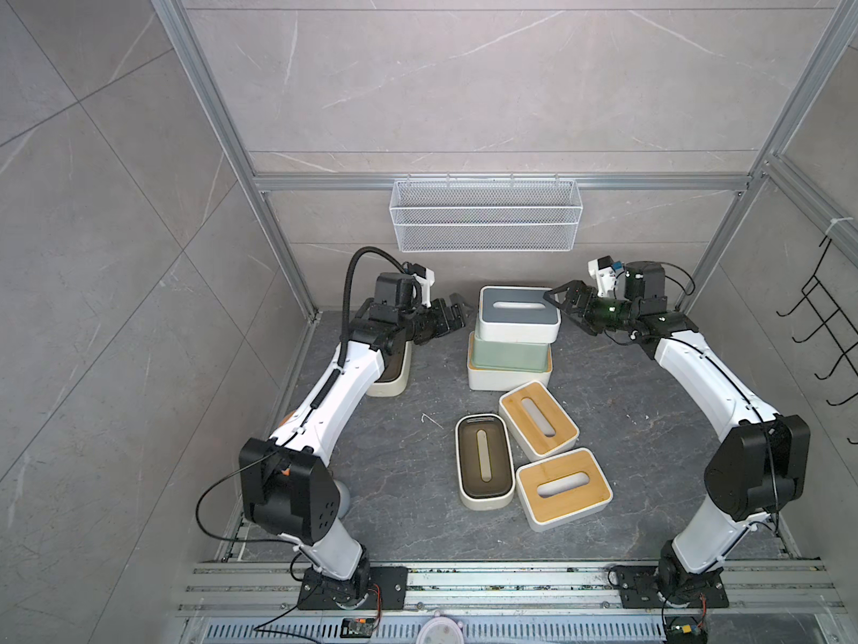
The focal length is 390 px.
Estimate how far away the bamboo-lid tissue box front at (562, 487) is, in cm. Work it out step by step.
Opposite edges: (522, 501), (603, 473)
Real size ≈ 18.8 cm
Apparent size = √((603 − 522)² + (501 − 473)²) = 86 px
Depth = focal length × real size ÷ apparent size = 390 × 18.8 ÷ 86 = 85.3 cm
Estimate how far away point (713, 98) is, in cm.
81.9
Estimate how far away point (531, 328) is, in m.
0.873
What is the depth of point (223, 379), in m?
0.857
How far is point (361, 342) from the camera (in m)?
0.572
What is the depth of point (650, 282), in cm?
65.3
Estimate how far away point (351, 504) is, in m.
0.841
